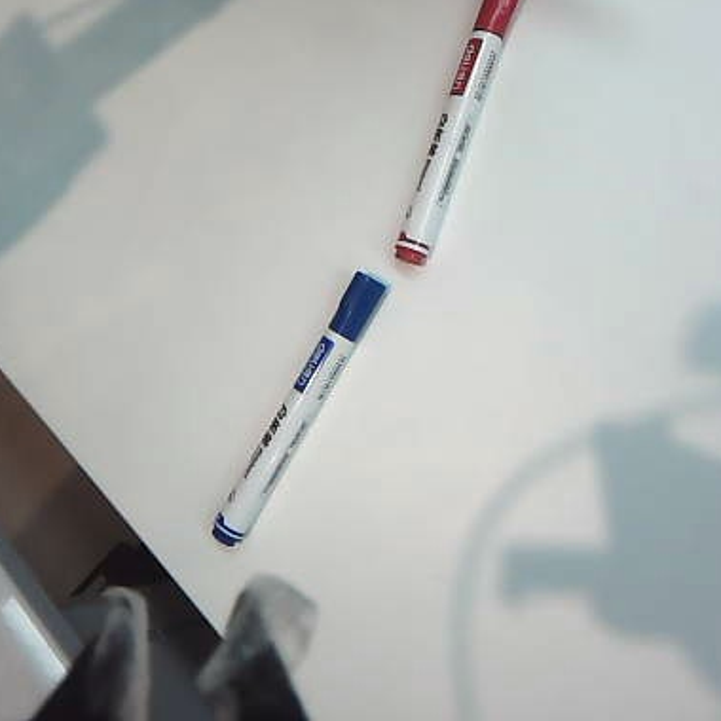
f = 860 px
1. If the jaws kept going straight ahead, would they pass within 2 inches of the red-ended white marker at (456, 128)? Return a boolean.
false
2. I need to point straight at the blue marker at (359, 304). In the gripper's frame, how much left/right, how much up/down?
right by 1.8 inches and down by 5.8 inches
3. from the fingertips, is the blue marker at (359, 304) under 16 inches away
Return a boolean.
true
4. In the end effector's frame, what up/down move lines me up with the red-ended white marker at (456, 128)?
down by 3.0 inches
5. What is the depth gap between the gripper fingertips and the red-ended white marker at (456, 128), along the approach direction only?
12.5 inches
